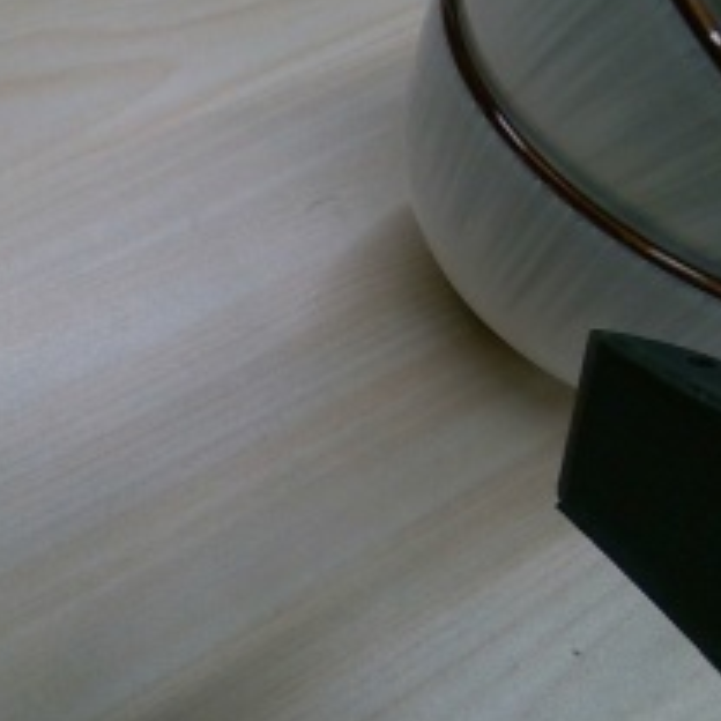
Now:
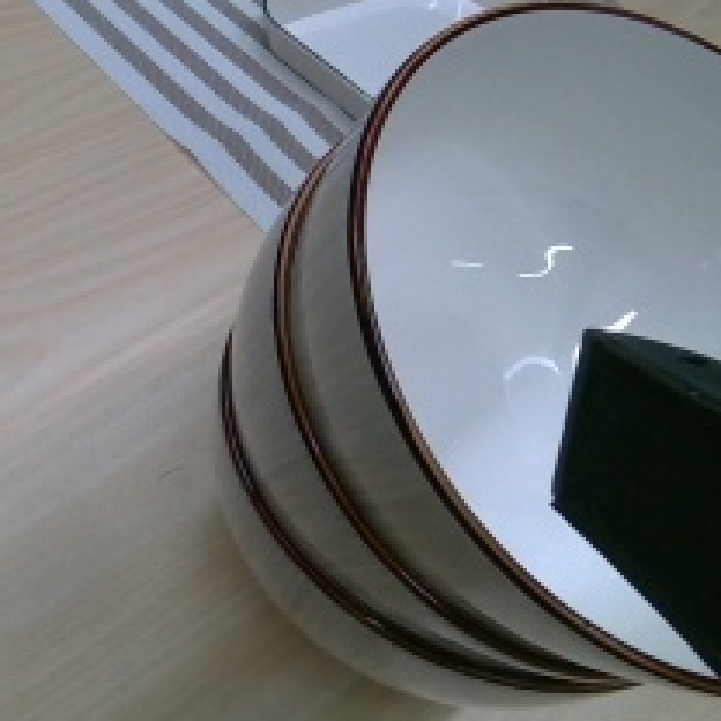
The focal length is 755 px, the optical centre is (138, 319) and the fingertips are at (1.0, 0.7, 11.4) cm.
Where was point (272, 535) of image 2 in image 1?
[525, 168]
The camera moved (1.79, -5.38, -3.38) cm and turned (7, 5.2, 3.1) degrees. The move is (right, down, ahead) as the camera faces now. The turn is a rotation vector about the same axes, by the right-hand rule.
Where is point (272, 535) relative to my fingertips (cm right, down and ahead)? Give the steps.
Match in image 1: (525, 168)
Lens distortion: small
Without the rotation = (525, 168) rotated by (-7, -5.2, -3.1) degrees = (431, 249)
Shift in y = 249 − 535 = -286 px
Pixels from centre = 249 − 319 = -70 px
Depth = (focal length × move down − pixels from centre × move ahead) / shift = (755 × (-5.38) − (-70) × (-3.38)) / (-286) = (-4061.9 − 236.6) / (-286) = -4298.5 / (-286) = 15.0 cm
Right of the camera = (x − centre x) × depth / focal length = (272 − 138) × 15.0 / 755 = 2.7 cm
Down from the camera = (y − centre y) × depth / focal length = (535 − 319) × 15.0 / 755 = 4.3 cm
Offset = (right, down, depth) − fingertips = (2.7, 4.3, 15.0) − (1.0, 0.7, 11.4) = (1.7, 3.6, 3.6) cm
Between the fingers? no
